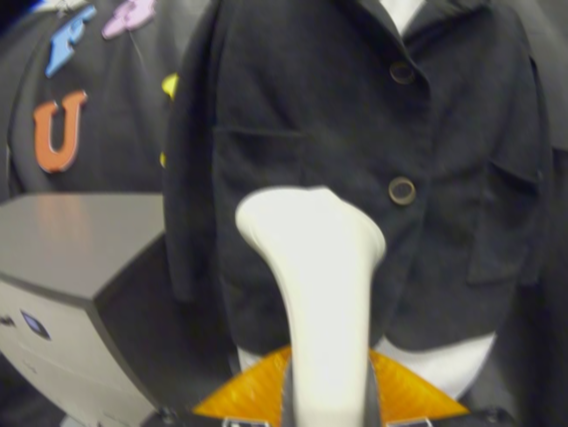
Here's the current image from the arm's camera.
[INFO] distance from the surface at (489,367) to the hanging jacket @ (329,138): 30.9 inches
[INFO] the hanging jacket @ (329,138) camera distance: 8.5 inches
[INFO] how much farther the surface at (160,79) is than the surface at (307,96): 16.8 inches
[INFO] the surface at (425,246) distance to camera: 8.8 inches
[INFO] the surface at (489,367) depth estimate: 19.0 inches
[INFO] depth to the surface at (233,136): 9.0 inches
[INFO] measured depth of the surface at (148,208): 14.7 inches
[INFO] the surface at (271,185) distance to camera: 8.9 inches
